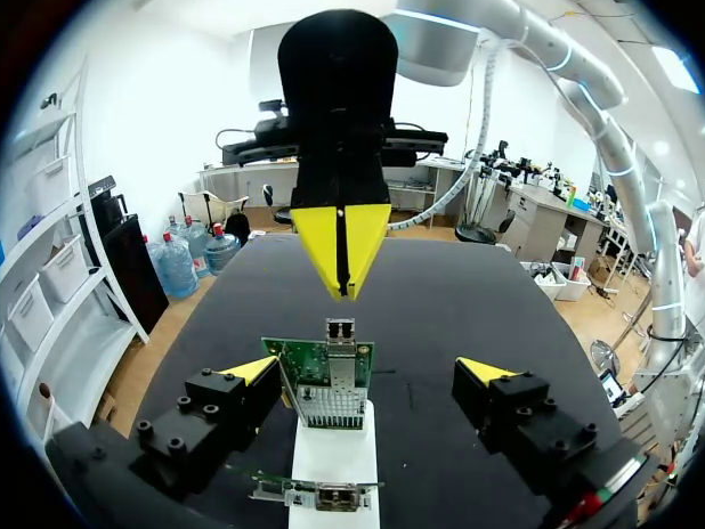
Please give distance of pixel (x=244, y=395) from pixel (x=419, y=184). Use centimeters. 273.1 centimeters
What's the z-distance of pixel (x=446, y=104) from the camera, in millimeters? 2154 millimeters
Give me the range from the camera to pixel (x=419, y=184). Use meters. 2.510 meters
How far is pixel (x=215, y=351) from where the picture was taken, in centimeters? 28.3 centimeters
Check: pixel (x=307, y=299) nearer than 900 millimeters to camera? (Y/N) Y
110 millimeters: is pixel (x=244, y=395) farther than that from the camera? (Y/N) N
